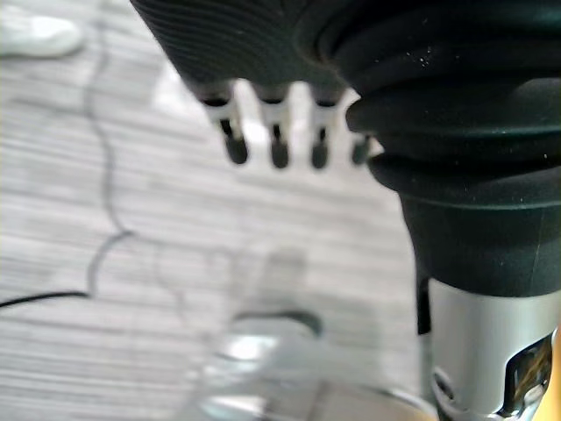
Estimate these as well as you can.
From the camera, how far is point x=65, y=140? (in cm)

Around 57.9 centimeters

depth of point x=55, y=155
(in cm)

Around 56.5 centimeters

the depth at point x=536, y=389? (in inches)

Around 2.8 inches

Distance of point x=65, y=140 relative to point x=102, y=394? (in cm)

Around 51.6 centimeters

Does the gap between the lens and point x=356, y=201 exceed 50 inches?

No

